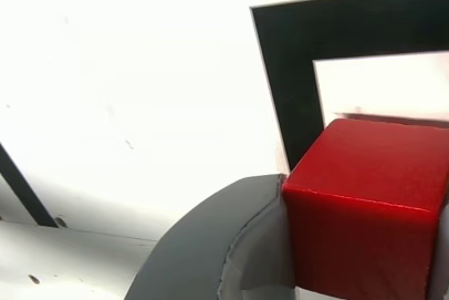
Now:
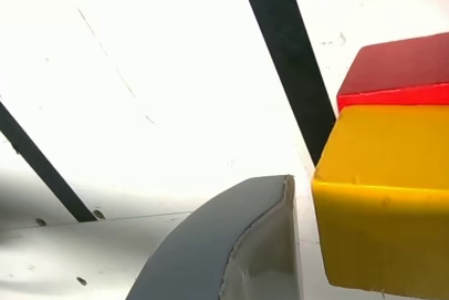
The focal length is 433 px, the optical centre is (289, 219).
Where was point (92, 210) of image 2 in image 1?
[53, 217]
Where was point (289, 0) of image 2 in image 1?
[306, 61]
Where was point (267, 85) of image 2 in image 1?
[265, 140]
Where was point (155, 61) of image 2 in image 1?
[144, 88]
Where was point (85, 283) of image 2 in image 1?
[38, 282]
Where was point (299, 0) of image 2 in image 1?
[317, 63]
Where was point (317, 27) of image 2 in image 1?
[333, 95]
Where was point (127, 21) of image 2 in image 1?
[118, 40]
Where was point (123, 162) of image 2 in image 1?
[94, 178]
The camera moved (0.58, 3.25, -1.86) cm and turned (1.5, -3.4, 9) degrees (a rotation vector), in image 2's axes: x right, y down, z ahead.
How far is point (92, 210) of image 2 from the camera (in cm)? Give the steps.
Same point in image 1: (53, 217)
Lens distortion: small
With the camera's turn undone = (53, 217) rotated by (-1.5, 3.4, -9) degrees = (88, 262)
Parallax in y = 262 - 210 = 52 px
Pixels from centre = 262 - 219 = 43 px
Depth = (focal length * move down - pixels from centre * move ahead) / parallax = (433 * 3.25 - 43 * (-1.86)) / 52 = (1407.25 - (-79.98)) / 52 = 1487.23 / 52 = 28.6 cm
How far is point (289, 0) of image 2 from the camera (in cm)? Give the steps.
Same point in image 1: (306, 61)
Lens distortion: small
With the camera's turn undone = (306, 61) rotated by (-1.5, 3.4, -9) degrees = (308, 71)
Parallax in y = 71 - 0 = 71 px
Pixels from centre = 71 - 219 = -148 px
Depth = (focal length * move down - pixels from centre * move ahead) / parallax = (433 * 3.25 - (-148) * (-1.86)) / 71 = (1407.25 - 275.28) / 71 = 1131.97 / 71 = 15.9 cm
